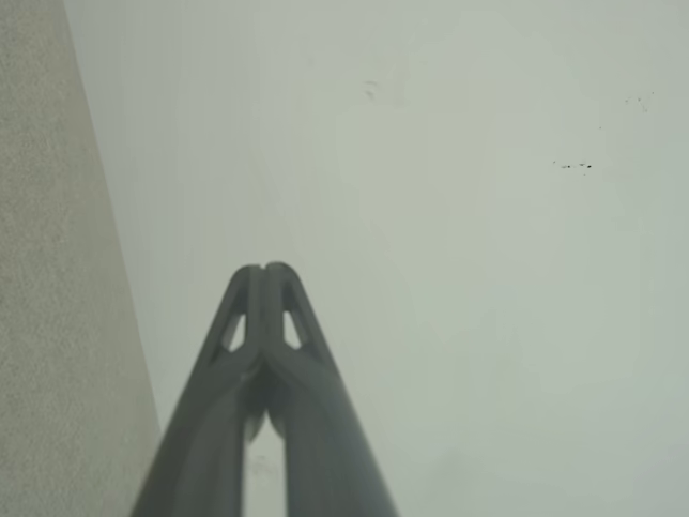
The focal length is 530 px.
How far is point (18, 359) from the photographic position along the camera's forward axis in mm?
242

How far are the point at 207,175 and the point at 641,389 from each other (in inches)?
29.04

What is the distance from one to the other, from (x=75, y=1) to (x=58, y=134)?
0.288 m

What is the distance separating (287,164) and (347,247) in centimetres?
13.9

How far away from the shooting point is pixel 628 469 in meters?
0.917

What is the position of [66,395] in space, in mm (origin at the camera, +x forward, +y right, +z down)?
(296, -165, 82)

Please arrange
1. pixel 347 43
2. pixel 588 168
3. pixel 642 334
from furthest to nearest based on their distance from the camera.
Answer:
pixel 642 334, pixel 588 168, pixel 347 43

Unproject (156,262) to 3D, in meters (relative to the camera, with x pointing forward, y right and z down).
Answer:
(0.663, -0.246, 0.006)

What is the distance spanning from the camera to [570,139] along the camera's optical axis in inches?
24.39

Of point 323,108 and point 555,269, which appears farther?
point 555,269

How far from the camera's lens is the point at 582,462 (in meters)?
0.916

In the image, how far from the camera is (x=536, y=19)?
542 mm

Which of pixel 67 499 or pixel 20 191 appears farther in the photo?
pixel 67 499

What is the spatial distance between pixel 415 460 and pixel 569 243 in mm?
467

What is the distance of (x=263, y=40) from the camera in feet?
1.726

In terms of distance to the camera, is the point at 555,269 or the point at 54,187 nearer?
the point at 54,187

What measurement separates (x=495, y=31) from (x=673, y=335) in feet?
1.758

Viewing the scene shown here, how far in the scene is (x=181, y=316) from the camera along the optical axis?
2.353 ft

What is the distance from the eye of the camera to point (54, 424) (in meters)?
0.280

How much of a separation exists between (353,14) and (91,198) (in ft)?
1.079

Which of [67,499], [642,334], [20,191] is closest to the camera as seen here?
[20,191]

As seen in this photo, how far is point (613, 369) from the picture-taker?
32.91 inches

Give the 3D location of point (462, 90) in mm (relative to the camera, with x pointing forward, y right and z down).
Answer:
(576, 125, -181)
